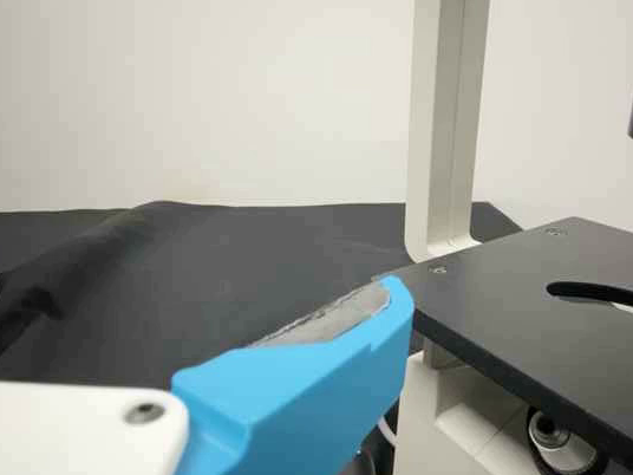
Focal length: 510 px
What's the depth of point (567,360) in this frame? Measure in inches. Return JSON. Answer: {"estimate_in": 8.2}
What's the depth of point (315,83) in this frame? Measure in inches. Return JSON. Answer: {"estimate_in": 40.8}
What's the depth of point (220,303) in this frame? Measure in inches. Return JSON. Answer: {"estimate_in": 28.6}
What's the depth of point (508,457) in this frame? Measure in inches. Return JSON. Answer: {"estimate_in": 11.1}
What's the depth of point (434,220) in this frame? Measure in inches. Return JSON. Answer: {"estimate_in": 13.7}
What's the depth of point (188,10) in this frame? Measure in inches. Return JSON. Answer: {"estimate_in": 39.8}
